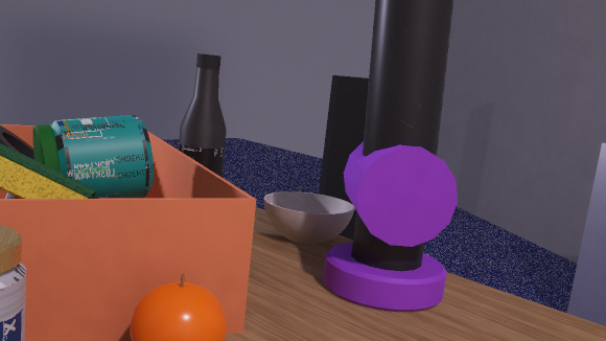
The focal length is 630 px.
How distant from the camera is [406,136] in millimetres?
626

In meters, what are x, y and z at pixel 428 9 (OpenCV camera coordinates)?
(0.121, -0.154, 0.605)

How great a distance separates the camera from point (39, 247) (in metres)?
0.454

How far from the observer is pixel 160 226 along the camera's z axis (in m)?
0.493

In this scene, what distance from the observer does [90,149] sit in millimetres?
590

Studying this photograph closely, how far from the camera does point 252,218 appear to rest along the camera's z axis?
20.80 inches

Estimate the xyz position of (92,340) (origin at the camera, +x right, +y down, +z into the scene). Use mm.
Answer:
(-164, 133, 487)

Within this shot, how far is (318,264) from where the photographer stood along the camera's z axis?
0.755 m

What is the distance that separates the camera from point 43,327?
0.467 m

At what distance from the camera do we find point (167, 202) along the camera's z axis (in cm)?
49.2

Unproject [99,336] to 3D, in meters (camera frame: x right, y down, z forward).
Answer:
(-0.159, 0.130, 0.489)

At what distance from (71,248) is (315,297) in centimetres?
26.9

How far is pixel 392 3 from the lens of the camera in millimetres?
612
